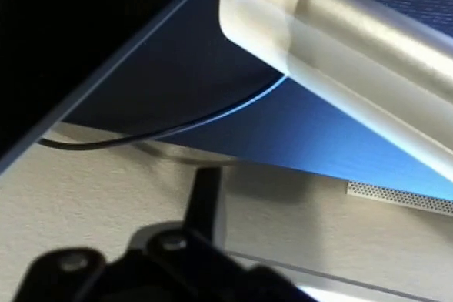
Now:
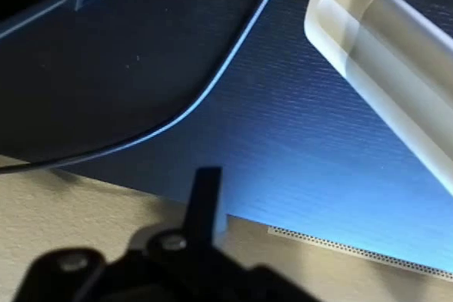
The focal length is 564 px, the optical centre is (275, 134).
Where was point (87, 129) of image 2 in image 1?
[186, 101]
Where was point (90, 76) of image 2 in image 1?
[189, 50]
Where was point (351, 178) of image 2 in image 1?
hidden
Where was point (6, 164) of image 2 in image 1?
[108, 139]
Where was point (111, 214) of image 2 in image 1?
hidden
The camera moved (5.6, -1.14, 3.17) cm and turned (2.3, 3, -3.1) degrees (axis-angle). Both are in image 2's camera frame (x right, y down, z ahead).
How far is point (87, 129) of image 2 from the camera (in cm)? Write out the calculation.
Match in image 1: (186, 101)
Lens distortion: small
With the camera's turn undone = (186, 101) rotated by (-2.3, -3, 3.1) degrees = (157, 118)
Parallax in x = 157 - 87 = 70 px
Pixels from centre = 157 - 275 = -118 px
Depth = (focal length * move right - pixels from centre * move ahead) / parallax = (564 * 5.6 - (-118) * 3.17) / 70 = (3158.4 - (-374.06)) / 70 = 3532.46 / 70 = 50.5 cm
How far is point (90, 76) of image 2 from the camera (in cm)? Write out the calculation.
Match in image 1: (189, 50)
Lens distortion: small
With the camera's turn undone = (189, 50) rotated by (-2.3, -3, 3.1) degrees = (163, 67)
Parallax in x = 163 - 90 = 73 px
Pixels from centre = 163 - 275 = -112 px
Depth = (focal length * move right - pixels from centre * move ahead) / parallax = (564 * 5.6 - (-112) * 3.17) / 73 = (3158.4 - (-355.04)) / 73 = 3513.44 / 73 = 48.1 cm
